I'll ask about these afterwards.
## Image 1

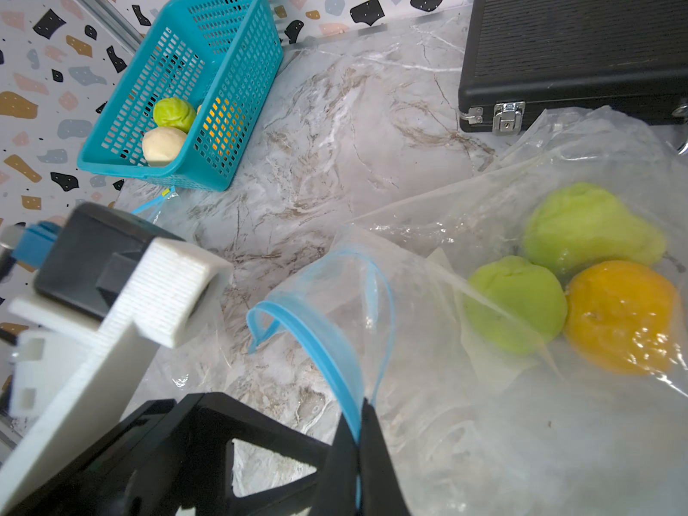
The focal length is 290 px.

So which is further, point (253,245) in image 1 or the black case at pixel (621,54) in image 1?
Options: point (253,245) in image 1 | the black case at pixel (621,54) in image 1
point (253,245) in image 1
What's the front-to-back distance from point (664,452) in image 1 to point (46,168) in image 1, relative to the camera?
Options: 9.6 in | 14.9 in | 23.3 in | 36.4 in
14.9 in
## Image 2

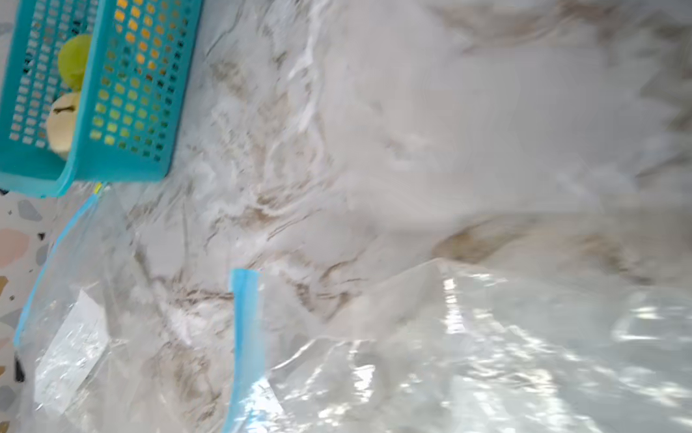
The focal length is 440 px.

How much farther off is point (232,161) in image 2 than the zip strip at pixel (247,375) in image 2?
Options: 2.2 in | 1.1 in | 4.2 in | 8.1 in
2.2 in
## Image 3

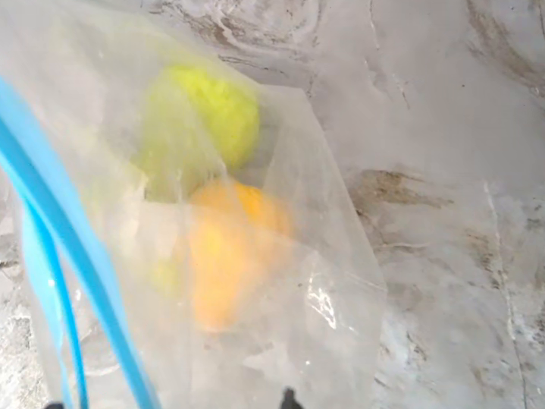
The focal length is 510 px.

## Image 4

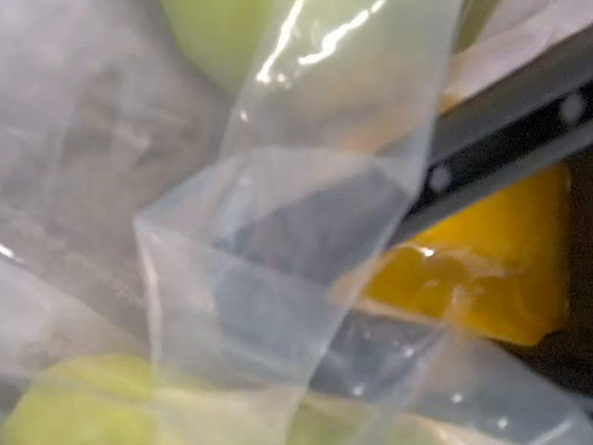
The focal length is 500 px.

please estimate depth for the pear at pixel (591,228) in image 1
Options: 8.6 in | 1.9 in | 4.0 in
8.6 in
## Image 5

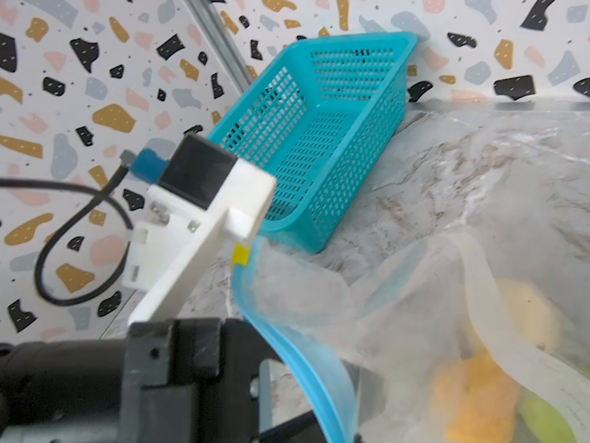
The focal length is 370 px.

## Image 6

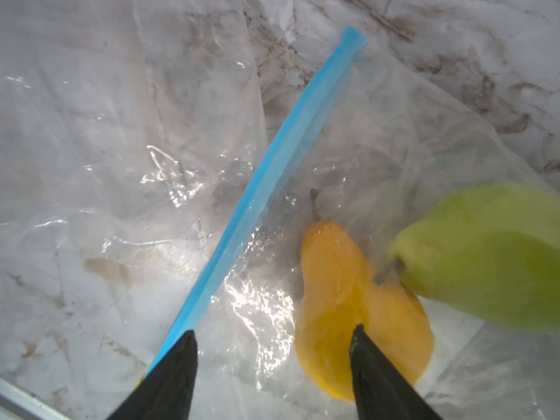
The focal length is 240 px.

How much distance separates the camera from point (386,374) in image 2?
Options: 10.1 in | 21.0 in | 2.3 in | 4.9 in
10.1 in
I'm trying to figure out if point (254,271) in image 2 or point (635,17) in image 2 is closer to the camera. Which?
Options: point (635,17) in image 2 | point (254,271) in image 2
point (635,17) in image 2
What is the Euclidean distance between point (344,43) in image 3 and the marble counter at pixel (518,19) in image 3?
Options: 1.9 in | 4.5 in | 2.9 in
4.5 in
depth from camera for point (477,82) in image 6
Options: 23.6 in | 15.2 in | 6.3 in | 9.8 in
6.3 in
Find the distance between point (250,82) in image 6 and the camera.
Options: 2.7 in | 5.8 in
5.8 in
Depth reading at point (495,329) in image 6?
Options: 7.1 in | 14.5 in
7.1 in
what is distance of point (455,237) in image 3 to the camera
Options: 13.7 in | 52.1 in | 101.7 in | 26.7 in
13.7 in
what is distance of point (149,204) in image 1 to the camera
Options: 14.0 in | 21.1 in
21.1 in
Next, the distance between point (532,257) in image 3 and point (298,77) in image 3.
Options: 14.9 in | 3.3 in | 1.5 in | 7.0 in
7.0 in
